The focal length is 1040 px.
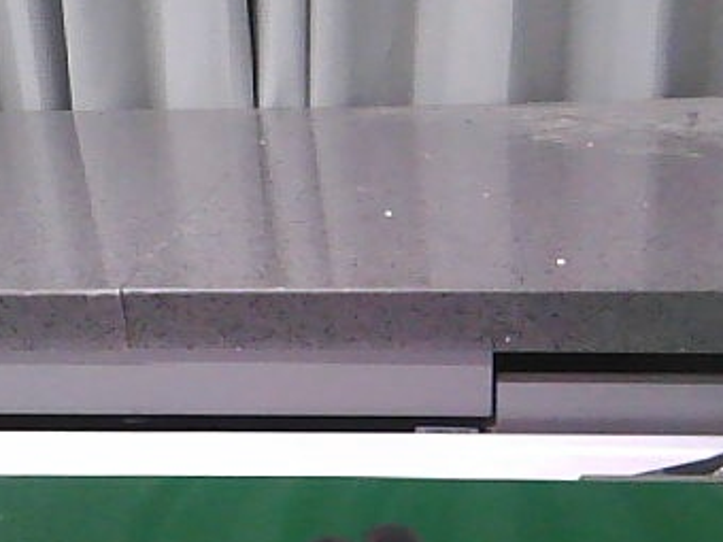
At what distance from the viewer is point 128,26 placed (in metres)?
1.292

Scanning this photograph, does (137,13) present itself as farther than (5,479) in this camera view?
Yes

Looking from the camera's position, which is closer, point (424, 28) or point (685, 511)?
point (685, 511)

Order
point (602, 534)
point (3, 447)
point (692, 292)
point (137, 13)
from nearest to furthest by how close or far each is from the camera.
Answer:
point (602, 534) < point (692, 292) < point (3, 447) < point (137, 13)

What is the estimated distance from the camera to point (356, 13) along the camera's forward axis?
1.265 metres

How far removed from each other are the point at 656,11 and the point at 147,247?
761mm

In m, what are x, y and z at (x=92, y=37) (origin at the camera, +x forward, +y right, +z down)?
(1.289, -0.326, -0.283)

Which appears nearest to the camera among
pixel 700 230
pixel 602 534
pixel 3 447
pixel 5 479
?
pixel 602 534

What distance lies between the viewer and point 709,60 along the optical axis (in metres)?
1.273

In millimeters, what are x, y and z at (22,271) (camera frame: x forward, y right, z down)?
(666, -216, 0)

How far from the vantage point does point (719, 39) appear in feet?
4.132

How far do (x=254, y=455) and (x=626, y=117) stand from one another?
0.633 meters

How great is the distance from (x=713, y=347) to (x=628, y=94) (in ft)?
2.391

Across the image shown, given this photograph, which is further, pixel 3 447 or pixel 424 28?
pixel 424 28

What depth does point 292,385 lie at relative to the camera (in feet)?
2.117

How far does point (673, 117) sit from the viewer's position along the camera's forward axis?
1.081 m

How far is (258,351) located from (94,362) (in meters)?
0.105

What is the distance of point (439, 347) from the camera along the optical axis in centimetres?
61.7

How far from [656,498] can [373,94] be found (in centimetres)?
94.5

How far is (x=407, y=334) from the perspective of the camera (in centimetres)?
61.5

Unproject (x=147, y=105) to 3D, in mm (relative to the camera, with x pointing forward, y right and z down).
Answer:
(1329, -269, -208)

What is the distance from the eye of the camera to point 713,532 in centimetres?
40.5

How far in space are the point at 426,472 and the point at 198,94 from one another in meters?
0.813
